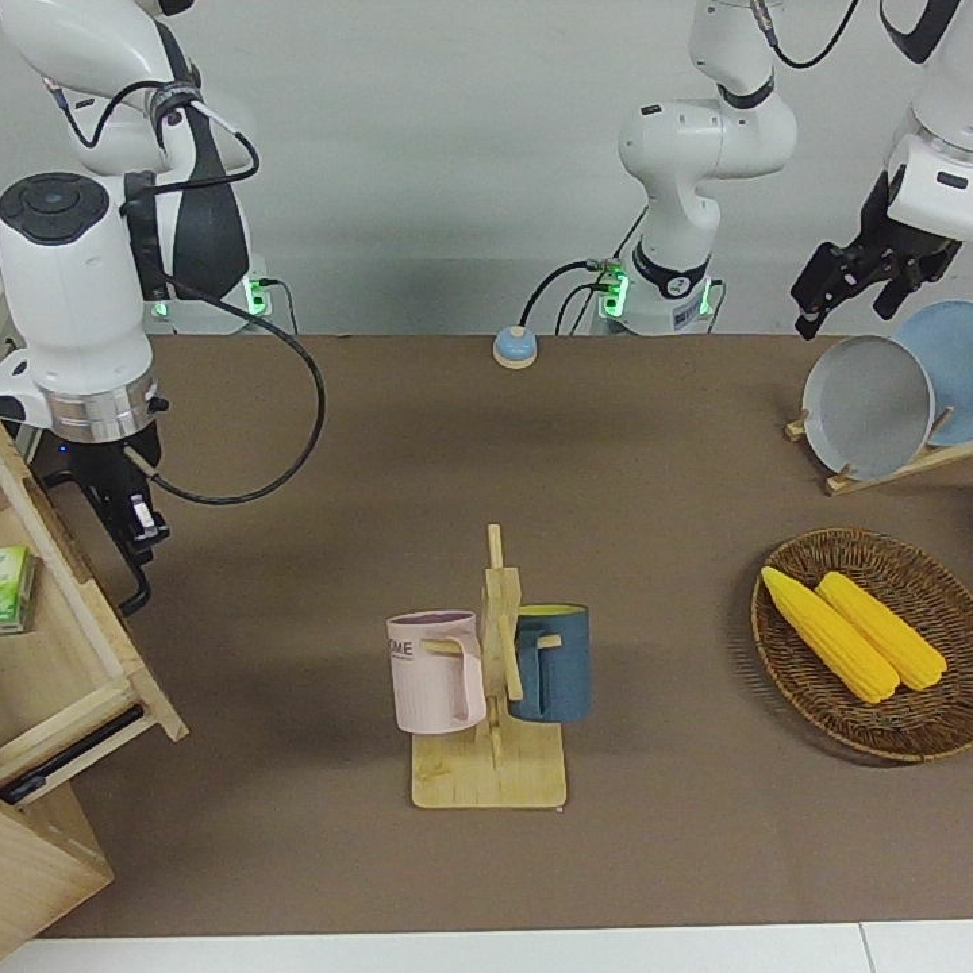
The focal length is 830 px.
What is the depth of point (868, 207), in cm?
69.3
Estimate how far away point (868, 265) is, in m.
0.715
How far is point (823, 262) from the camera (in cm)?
71.0
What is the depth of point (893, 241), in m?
0.681
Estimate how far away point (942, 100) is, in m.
0.596
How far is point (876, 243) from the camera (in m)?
0.692
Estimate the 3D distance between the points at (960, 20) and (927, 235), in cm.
15.6
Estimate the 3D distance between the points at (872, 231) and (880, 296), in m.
0.134
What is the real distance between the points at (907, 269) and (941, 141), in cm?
14.4
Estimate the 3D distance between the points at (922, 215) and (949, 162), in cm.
4.6
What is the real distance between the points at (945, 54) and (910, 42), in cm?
3.3
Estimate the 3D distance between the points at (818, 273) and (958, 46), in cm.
19.2
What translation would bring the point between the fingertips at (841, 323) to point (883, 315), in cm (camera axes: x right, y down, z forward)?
4.4, -0.9, 0.6
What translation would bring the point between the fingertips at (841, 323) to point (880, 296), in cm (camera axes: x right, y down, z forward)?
3.9, -2.7, 0.2
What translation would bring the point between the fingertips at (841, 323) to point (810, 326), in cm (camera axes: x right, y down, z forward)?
-4.3, 0.8, -3.0
